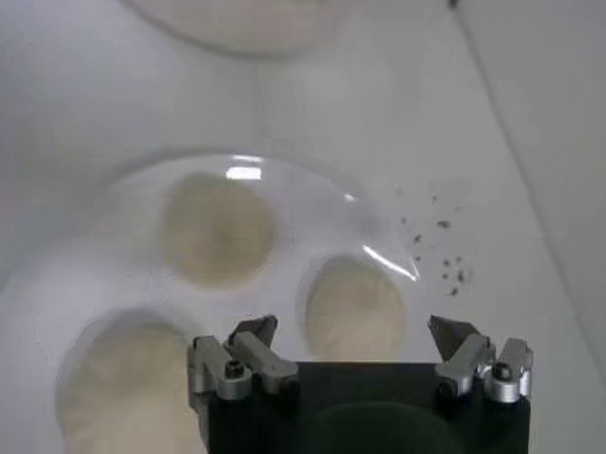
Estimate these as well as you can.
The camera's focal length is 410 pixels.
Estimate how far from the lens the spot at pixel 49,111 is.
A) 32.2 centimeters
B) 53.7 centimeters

A

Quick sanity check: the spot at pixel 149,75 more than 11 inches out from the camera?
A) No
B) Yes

B

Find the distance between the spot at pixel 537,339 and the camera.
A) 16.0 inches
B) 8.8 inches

A

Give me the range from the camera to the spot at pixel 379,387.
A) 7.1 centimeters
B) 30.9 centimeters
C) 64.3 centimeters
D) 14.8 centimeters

D

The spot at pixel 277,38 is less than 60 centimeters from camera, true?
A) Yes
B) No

A

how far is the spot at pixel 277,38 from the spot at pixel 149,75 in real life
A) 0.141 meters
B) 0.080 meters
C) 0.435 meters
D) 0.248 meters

A

